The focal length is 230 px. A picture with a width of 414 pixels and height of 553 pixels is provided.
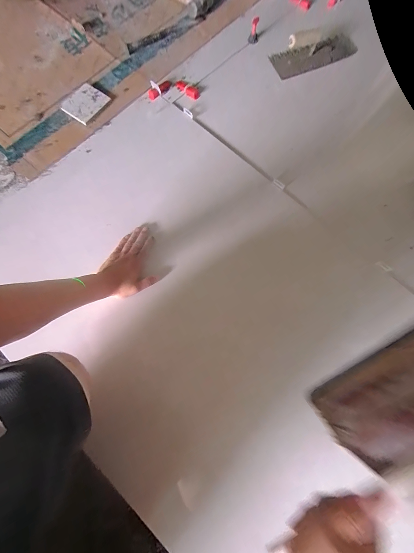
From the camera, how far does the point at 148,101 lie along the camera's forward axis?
28.16 inches

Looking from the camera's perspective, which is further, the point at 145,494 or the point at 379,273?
the point at 379,273

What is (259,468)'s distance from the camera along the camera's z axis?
523mm

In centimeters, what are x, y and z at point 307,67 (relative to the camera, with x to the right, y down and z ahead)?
(32.7, -68.2, 76.6)

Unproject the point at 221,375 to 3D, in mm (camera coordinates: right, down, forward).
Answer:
(38, 252, 601)

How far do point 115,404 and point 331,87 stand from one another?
1.128 metres

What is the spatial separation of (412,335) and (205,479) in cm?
53.2

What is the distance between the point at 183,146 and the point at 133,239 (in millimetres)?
335

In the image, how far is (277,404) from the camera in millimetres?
569

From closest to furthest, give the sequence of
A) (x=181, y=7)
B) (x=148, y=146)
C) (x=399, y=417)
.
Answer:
(x=399, y=417), (x=148, y=146), (x=181, y=7)

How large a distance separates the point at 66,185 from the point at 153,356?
508 millimetres

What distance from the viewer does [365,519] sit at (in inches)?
9.31

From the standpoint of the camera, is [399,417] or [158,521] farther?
[158,521]

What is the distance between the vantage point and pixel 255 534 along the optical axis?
1.517ft

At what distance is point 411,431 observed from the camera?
0.778 ft

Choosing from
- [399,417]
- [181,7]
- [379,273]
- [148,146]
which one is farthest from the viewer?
[181,7]

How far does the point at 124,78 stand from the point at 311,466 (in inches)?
44.16

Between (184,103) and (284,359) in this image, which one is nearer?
(284,359)

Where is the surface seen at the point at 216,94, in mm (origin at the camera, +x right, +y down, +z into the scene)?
(27, -550, 712)

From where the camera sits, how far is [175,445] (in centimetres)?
55.2

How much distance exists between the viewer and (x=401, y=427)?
0.242 metres

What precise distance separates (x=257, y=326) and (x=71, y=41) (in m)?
1.084

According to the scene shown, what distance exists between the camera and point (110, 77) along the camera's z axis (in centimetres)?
72.2
